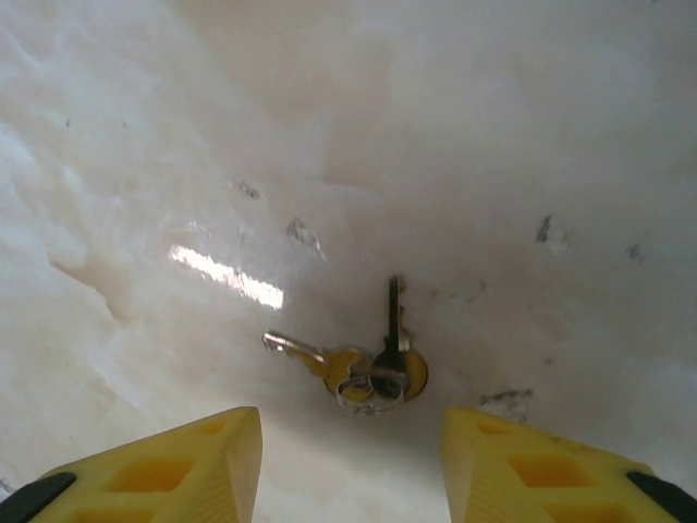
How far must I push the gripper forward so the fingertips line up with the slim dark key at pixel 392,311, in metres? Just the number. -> 0.016
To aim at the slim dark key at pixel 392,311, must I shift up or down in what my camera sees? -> up
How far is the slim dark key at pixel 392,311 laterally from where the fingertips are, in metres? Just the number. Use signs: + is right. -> 0.010
